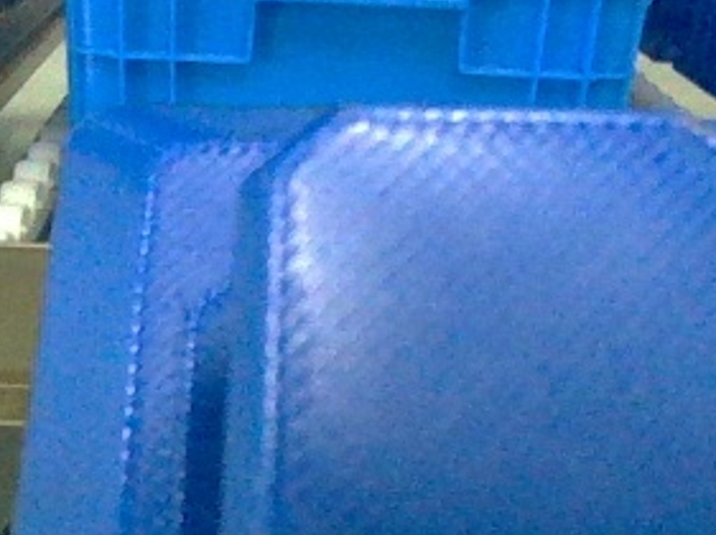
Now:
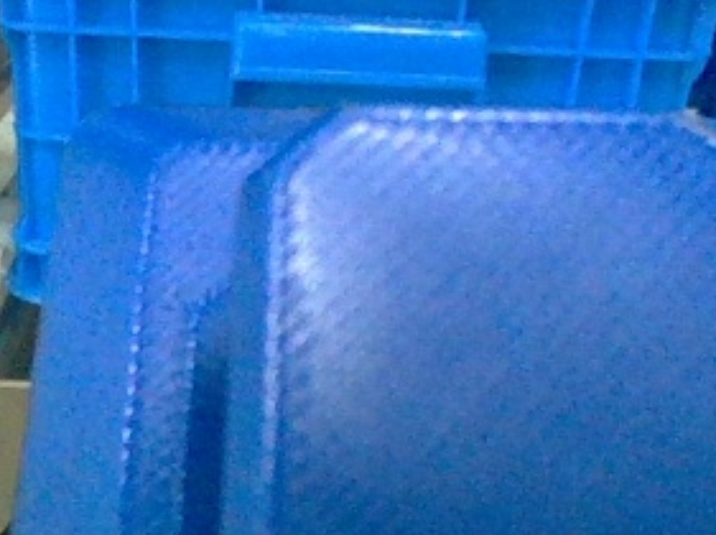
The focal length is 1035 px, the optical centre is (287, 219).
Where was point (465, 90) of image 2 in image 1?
[452, 10]
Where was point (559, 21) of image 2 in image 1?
out of view
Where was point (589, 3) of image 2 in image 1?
out of view
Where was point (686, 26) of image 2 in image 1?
out of view
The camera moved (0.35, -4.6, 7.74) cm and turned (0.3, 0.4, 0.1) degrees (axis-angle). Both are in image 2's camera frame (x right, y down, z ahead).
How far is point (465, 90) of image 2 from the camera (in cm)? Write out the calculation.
In image 1: (452, 10)
Lens distortion: small
Corrected for the turn = (452, 10) rotated by (-0.3, -0.4, -0.1) degrees = (444, 16)
Disparity in y = 16 − 90 = -74 px
Pixels from centre = 16 − 219 = -203 px
Depth = (focal length × move down − pixels from centre × move ahead) / disparity = (1035 × (-4.6) − (-203) × 7.74) / (-74) = (-4761 − (-1571.22)) / (-74) = -3189.78 / (-74) = 43.1 cm
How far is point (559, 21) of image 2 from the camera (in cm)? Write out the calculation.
In image 1: out of view, so can't triangulate
Depth by eye ≈ 42.2 cm
